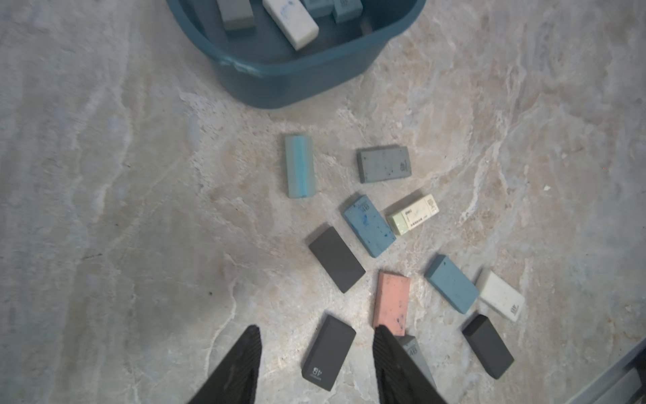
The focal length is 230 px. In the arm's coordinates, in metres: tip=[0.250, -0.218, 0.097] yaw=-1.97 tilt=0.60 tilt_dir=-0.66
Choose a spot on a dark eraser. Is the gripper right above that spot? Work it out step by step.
Dark eraser: pixel (324, 362)
Spot straight below the gripper: (299, 285)
Error right in the image ≈ 0.018 m
Error up in the image ≈ -0.053 m
Image right, in the arm's axes = (cos(yaw), sin(yaw)) = (cos(-1.97), sin(-1.97)) = (-0.389, -0.921)
Image up, in the arm's axes = (-sin(yaw), cos(yaw)) = (0.921, -0.389)
Move = error right * image right + error up * image up = 0.018 * (-0.389, -0.921) + (-0.053) * (0.921, -0.389) = (-0.056, 0.004) m
Target = tip + move = (0.250, -0.218) + (-0.056, 0.004) = (0.194, -0.214) m
Distance to move = sqrt((-0.056)^2 + 0.004^2) = 0.056 m
Lined up (within 0.02 m)? 0.056 >= 0.02, so no
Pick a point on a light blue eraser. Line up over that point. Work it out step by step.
Light blue eraser: pixel (364, 219)
Spot straight below the gripper: (299, 285)
Error right in the image ≈ 0.052 m
Error up in the image ≈ 0.048 m
Image right, in the arm's axes = (cos(yaw), sin(yaw)) = (cos(-1.97), sin(-1.97)) = (-0.389, -0.921)
Image up, in the arm's axes = (-sin(yaw), cos(yaw)) = (0.921, -0.389)
Move = error right * image right + error up * image up = 0.052 * (-0.389, -0.921) + 0.048 * (0.921, -0.389) = (0.024, -0.067) m
Target = tip + move = (0.250, -0.218) + (0.024, -0.067) = (0.274, -0.285) m
Distance to move = sqrt(0.024^2 + (-0.067)^2) = 0.071 m
Already lined up (within 0.02 m)? 0.071 >= 0.02, so no
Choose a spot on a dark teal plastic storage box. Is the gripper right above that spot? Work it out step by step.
Dark teal plastic storage box: pixel (267, 74)
Spot straight below the gripper: (299, 285)
Error right in the image ≈ -0.024 m
Error up in the image ≈ 0.118 m
Image right, in the arm's axes = (cos(yaw), sin(yaw)) = (cos(-1.97), sin(-1.97)) = (-0.389, -0.921)
Image up, in the arm's axes = (-sin(yaw), cos(yaw)) = (0.921, -0.389)
Move = error right * image right + error up * image up = -0.024 * (-0.389, -0.921) + 0.118 * (0.921, -0.389) = (0.118, -0.024) m
Target = tip + move = (0.250, -0.218) + (0.118, -0.024) = (0.368, -0.242) m
Distance to move = sqrt(0.118^2 + (-0.024)^2) = 0.120 m
Lined up (within 0.02 m)? 0.120 >= 0.02, so no
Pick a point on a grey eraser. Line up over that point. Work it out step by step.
Grey eraser: pixel (236, 13)
Spot straight below the gripper: (299, 285)
Error right in the image ≈ -0.051 m
Error up in the image ≈ 0.196 m
Image right, in the arm's axes = (cos(yaw), sin(yaw)) = (cos(-1.97), sin(-1.97)) = (-0.389, -0.921)
Image up, in the arm's axes = (-sin(yaw), cos(yaw)) = (0.921, -0.389)
Move = error right * image right + error up * image up = -0.051 * (-0.389, -0.921) + 0.196 * (0.921, -0.389) = (0.200, -0.029) m
Target = tip + move = (0.250, -0.218) + (0.200, -0.029) = (0.450, -0.247) m
Distance to move = sqrt(0.200^2 + (-0.029)^2) = 0.202 m
Already lined up (within 0.02 m)? 0.202 >= 0.02, so no
